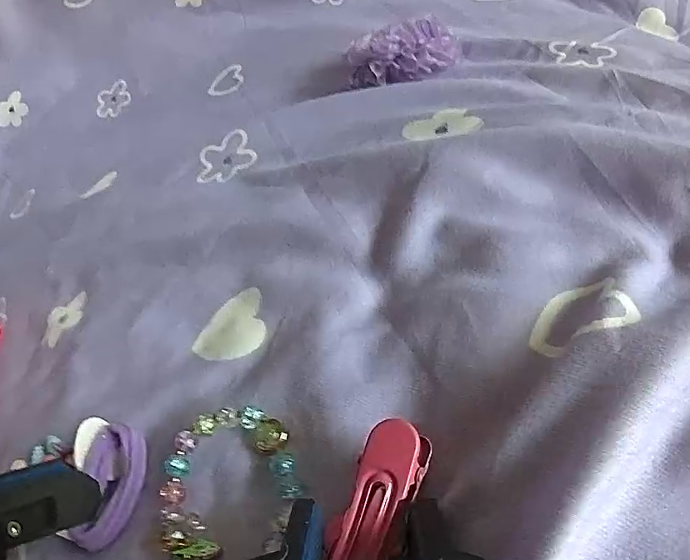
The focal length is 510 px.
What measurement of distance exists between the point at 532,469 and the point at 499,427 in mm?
17

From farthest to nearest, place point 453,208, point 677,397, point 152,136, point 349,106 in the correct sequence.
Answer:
1. point 152,136
2. point 349,106
3. point 453,208
4. point 677,397

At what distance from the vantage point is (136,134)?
17.09 inches

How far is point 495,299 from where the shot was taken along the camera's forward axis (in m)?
0.158

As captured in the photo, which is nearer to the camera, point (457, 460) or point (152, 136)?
point (457, 460)

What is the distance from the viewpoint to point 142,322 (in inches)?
9.26

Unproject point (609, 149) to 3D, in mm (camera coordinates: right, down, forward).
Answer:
(105, -58, 185)

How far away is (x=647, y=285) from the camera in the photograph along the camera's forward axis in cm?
13.8

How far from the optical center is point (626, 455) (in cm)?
9.8

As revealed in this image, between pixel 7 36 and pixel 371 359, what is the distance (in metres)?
0.597

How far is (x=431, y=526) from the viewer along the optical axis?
95 millimetres

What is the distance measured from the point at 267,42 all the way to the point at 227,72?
4.6 cm

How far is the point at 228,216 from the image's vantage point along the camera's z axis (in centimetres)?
26.6

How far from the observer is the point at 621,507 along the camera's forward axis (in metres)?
0.094

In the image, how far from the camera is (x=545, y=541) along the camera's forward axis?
90 millimetres

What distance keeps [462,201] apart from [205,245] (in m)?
0.132

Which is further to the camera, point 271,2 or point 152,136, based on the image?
point 271,2

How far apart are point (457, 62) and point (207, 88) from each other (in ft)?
0.759

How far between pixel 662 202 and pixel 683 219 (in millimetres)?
11

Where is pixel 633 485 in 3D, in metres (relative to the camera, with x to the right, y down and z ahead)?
(0.066, 0.044, 0.096)

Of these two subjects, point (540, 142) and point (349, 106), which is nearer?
point (540, 142)

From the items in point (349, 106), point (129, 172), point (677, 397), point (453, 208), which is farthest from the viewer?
point (129, 172)

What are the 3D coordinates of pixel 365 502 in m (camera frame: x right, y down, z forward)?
(0.005, 0.051, 0.110)
